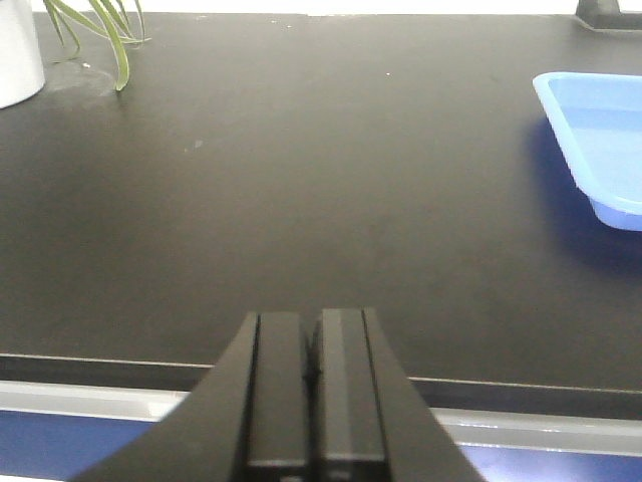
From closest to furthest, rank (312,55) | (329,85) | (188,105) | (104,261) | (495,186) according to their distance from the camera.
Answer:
(104,261)
(495,186)
(188,105)
(329,85)
(312,55)

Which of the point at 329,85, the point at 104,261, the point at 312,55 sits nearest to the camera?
the point at 104,261

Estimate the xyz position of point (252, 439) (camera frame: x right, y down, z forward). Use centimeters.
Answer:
(-0.9, 3.5, 7.8)

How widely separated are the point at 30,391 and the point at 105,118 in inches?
12.26

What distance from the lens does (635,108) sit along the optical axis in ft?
1.582

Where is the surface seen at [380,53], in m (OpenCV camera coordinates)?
(0.092, -0.215, 0.645)

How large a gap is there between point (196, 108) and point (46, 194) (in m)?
0.183

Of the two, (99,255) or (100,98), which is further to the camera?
(100,98)

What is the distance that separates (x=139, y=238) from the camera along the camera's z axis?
1.138 feet

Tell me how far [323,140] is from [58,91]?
32.5cm

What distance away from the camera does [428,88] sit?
55.0 cm

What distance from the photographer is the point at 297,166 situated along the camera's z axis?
422 millimetres

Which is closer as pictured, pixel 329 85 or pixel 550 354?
pixel 550 354

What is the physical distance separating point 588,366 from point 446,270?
91 millimetres

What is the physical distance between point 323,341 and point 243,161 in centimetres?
34.5

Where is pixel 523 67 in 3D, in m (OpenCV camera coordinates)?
(0.254, -0.180, 0.592)

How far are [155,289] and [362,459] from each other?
25.4 centimetres

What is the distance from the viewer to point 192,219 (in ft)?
1.192

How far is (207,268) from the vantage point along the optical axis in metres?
0.319

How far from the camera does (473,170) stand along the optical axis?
40.9cm

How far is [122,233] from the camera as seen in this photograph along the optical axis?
13.84 inches

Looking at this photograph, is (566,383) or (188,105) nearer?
(566,383)

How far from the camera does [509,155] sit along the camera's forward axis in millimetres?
426
